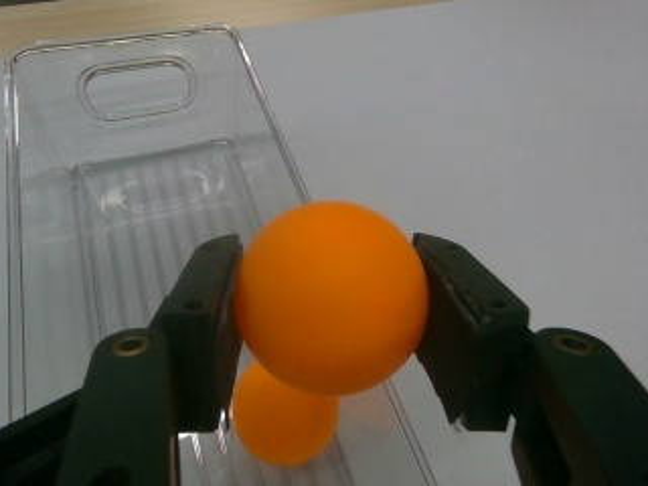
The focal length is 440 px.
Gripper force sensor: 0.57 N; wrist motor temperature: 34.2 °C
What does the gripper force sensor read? 0.57 N
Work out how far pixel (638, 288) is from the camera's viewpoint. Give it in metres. Roughly 0.253m
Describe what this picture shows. A dark gripper holds an orange ball, with another orange ball below it and a clear plastic bin on a pale surface.
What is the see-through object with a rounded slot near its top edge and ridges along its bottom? It is a clear plastic bin with a handle hole.
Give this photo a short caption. Gripper holding an orange ball over a clear bin
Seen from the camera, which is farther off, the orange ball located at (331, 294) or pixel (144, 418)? The orange ball located at (331, 294)
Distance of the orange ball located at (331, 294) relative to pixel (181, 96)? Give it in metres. Roughly 0.196m
